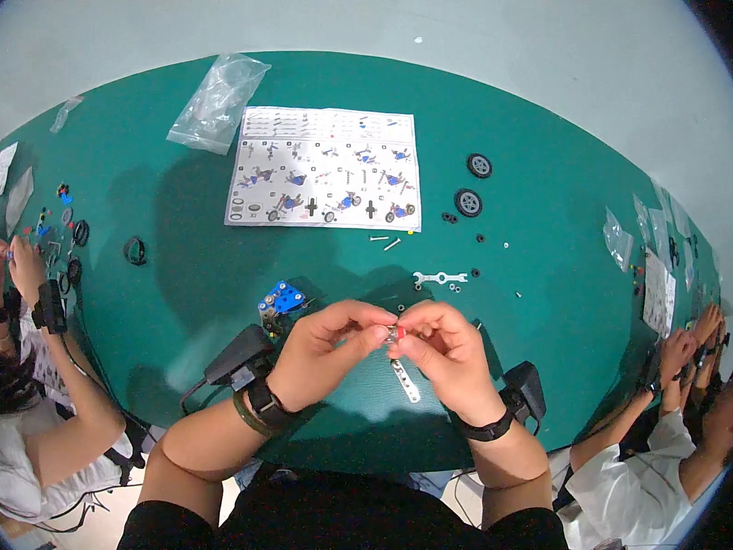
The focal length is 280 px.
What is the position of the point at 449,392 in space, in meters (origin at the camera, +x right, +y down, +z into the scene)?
(0.075, 0.104, 0.227)

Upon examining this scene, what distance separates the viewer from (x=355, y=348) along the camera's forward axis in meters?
0.23

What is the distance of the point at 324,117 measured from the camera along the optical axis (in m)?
0.33

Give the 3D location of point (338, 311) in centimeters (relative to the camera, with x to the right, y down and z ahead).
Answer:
(-2.2, 3.0, 22.7)

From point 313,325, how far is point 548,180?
398 mm

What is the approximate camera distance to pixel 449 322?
23.7 cm

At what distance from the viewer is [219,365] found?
22.4cm

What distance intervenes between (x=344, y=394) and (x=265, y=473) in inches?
8.77

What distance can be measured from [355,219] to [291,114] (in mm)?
170

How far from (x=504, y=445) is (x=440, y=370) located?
143 mm

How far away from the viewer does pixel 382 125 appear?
33.8cm

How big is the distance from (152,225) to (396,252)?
12.28 inches

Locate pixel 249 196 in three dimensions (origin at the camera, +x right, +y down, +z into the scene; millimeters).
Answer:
(-136, -92, 303)

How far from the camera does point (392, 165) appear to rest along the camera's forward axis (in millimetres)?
333

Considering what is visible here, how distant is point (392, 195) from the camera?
328mm

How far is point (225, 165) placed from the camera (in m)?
0.30

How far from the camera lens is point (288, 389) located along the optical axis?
21.7 centimetres

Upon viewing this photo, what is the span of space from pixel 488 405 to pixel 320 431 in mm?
209
